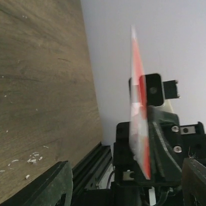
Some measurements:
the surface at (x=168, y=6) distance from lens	659 millimeters
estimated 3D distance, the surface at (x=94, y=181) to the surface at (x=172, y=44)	508 millimeters
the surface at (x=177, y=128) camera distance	189 millimeters
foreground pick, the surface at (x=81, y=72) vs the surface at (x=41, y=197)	The surface at (x=41, y=197)
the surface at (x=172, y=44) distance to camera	663 millimeters
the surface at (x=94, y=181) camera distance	528 millimeters
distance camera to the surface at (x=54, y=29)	462 millimeters
